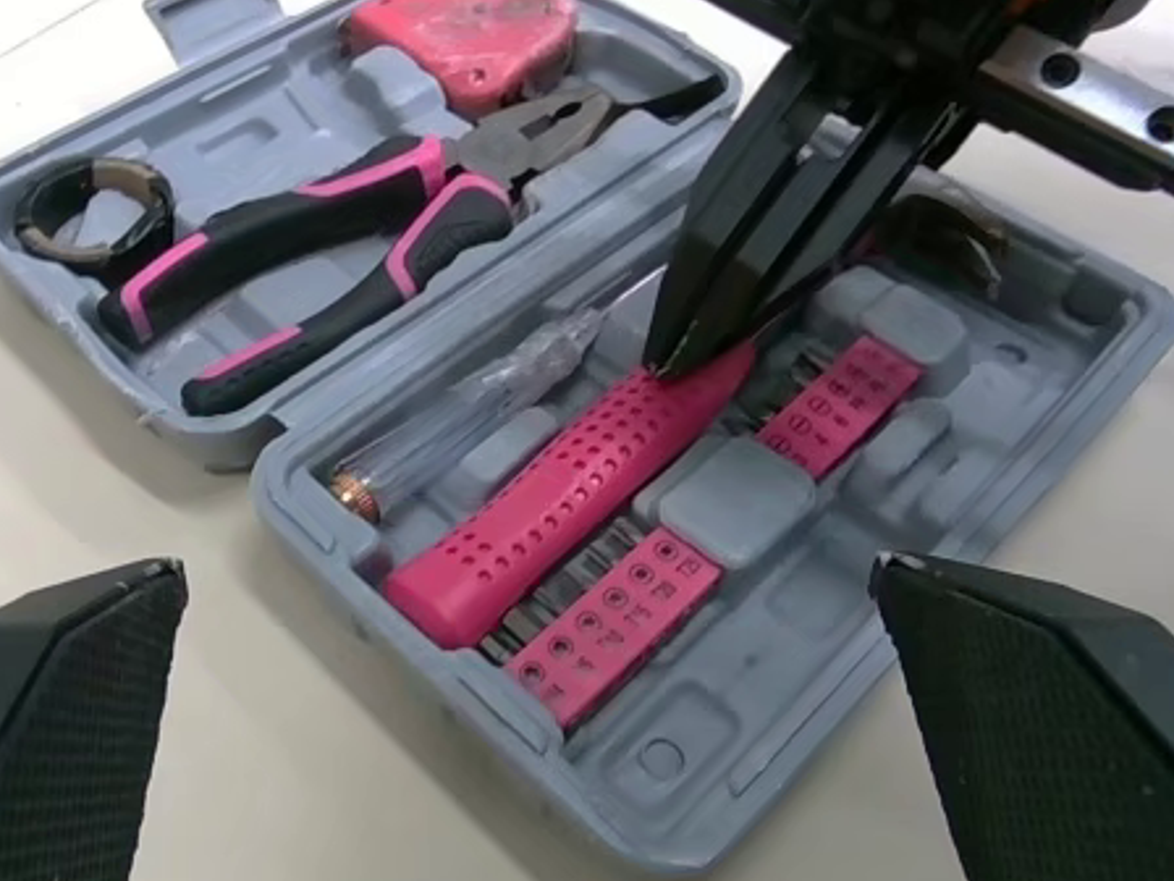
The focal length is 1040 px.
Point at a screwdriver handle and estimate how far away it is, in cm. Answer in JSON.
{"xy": [383, 187], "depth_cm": 27.3}
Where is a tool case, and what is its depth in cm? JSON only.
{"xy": [674, 769], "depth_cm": 18.6}
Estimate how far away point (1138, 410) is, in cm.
24.2
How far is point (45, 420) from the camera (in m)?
0.255
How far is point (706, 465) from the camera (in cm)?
21.5
